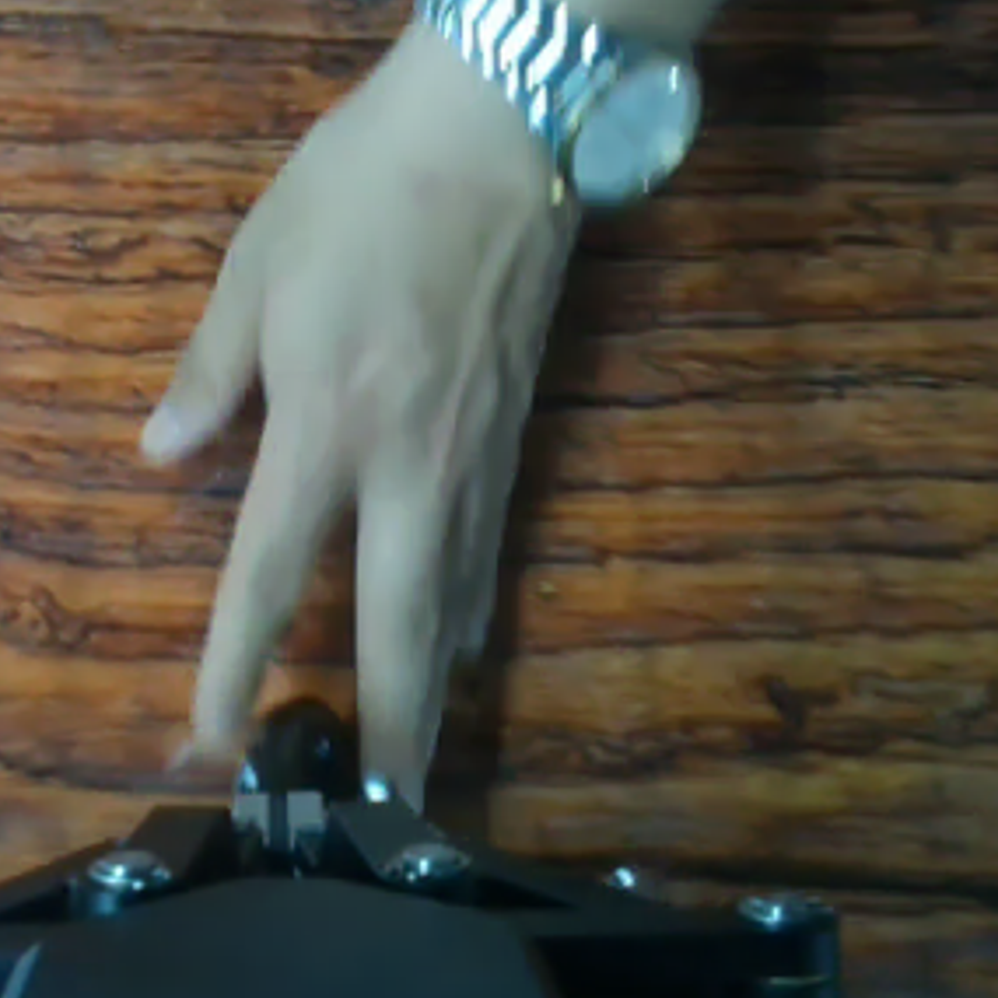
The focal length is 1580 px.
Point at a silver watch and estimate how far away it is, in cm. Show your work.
Position in the image: (600, 89)
Edges: (417, 2), (683, 157)
Span in pixels = sqrt((683 - 417)**2 + (157 - 2)**2) = 308 px
Physical span ~ 7.3 cm
Distance from the camera = focal length * physical span / span in pixels = 1580 * 7.3 / 308 = 37.4 cm
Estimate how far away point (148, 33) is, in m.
0.443
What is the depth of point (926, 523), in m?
0.446
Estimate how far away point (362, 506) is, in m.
0.387
